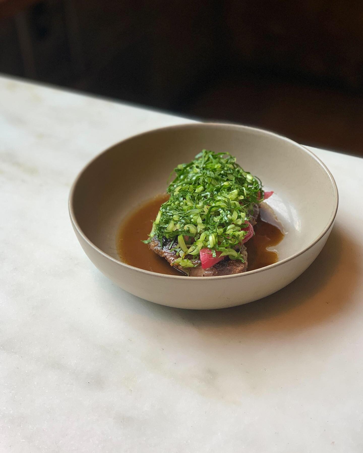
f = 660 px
The span of the brown sauce @ (160, 265) along its longest direction is 12.0 cm.
The true width of the green herb pile @ (207, 207) is 6.6 cm.
The actual distance between the brown sauce @ (160, 265) and the sliced meat @ (197, 269) is close to 3.5 cm.
